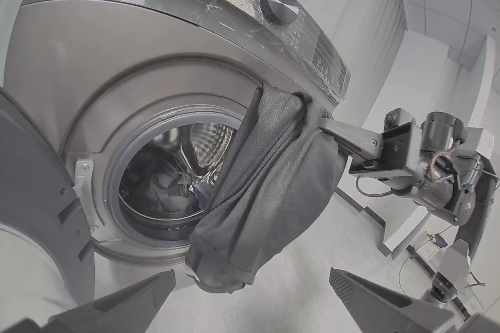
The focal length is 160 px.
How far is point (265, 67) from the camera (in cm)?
20.7
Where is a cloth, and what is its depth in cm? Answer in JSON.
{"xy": [281, 172], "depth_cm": 15.6}
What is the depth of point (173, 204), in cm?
43.6
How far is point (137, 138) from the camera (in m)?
0.180
